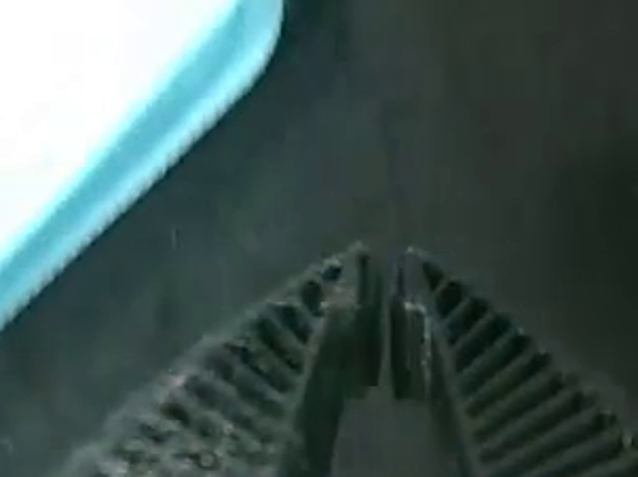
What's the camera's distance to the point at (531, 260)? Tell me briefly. The point at (531, 260) sits about 0.17 m away.
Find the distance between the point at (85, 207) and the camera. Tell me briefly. 0.19 m, roughly.
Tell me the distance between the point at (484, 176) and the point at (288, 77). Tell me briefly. Roughly 0.04 m.
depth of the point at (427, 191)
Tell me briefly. The point at (427, 191) sits about 0.18 m away.
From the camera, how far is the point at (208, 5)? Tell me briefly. Around 0.19 m.
